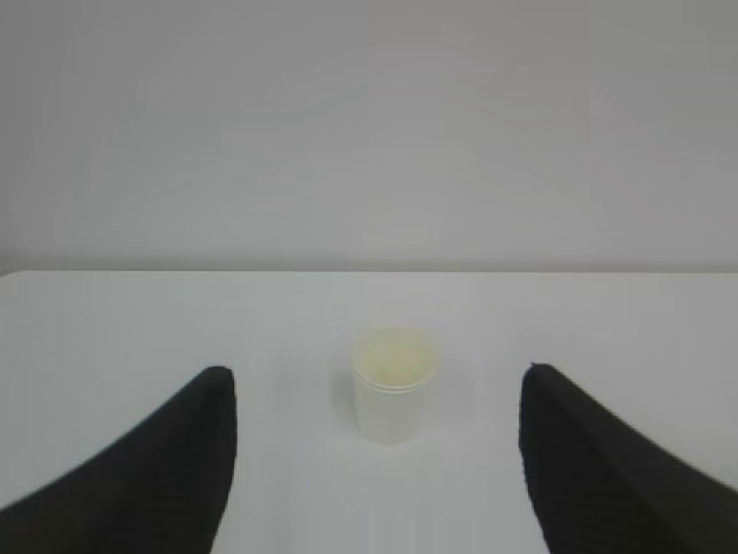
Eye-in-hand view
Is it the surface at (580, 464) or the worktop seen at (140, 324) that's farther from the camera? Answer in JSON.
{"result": "worktop seen at (140, 324)"}

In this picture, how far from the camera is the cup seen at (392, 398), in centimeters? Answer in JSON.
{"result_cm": 45.0}

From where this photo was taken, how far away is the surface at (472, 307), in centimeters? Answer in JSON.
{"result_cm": 64.4}

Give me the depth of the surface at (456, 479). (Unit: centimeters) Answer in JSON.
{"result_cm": 47.0}

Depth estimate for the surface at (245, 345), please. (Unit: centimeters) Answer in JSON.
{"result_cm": 57.2}

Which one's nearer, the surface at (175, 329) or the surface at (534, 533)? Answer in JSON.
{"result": "surface at (534, 533)"}

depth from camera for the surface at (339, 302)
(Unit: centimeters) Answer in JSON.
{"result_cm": 63.5}

